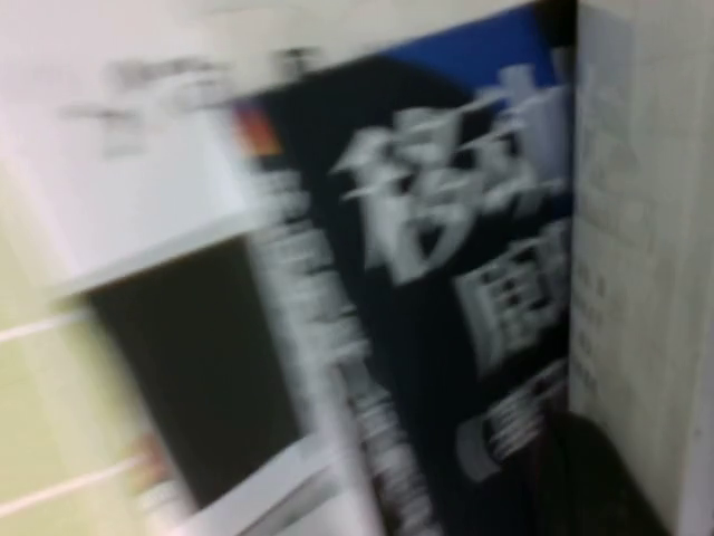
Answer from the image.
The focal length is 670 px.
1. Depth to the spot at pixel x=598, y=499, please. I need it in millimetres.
Estimated at 84 mm.
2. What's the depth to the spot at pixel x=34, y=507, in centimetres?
The spot at pixel x=34, y=507 sits about 18.0 cm away.
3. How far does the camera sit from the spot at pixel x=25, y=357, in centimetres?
About 17.5 cm.
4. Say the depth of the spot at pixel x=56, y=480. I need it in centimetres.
Around 18.2 cm.
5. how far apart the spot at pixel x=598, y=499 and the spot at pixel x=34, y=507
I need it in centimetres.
Straight line: 15.3 cm.
